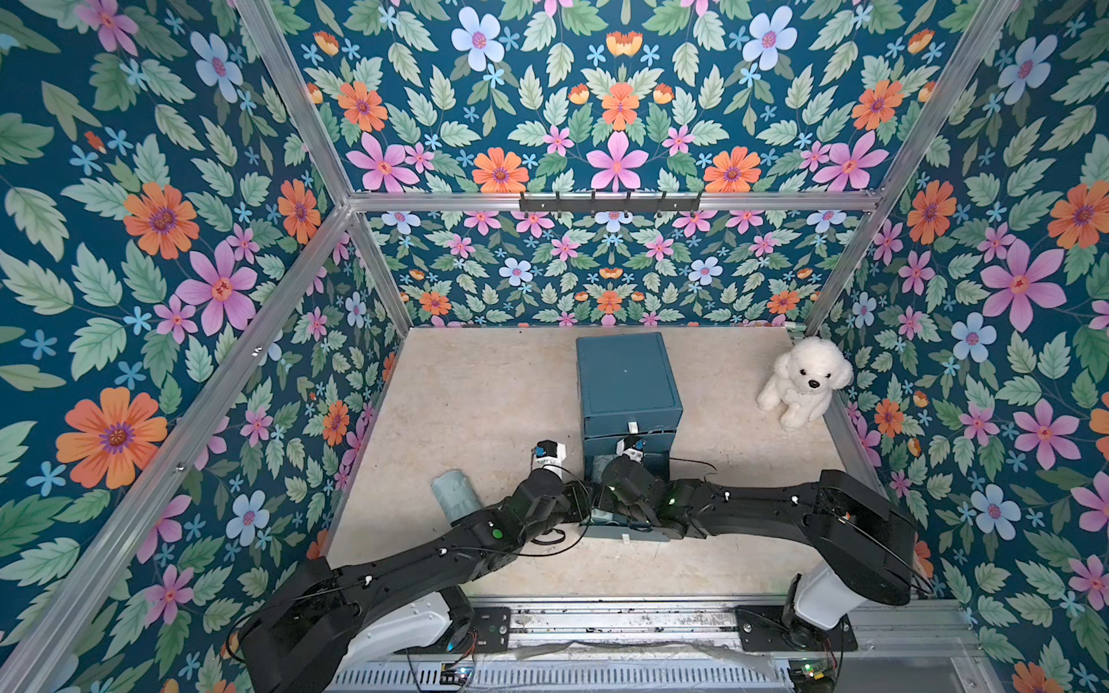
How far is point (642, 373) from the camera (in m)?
0.839
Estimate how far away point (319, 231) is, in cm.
86.9
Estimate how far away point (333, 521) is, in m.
0.924
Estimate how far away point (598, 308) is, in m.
1.215
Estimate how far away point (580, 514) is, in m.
0.716
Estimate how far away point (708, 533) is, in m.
0.605
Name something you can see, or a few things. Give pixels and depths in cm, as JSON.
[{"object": "aluminium front rail", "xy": [709, 645], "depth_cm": 73.8}, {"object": "white plush dog toy", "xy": [806, 378], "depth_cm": 90.7}]
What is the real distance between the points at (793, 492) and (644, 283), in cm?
74.7
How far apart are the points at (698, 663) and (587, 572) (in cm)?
23.9
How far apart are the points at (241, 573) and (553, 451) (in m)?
0.544
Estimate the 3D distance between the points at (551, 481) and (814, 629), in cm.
45.4
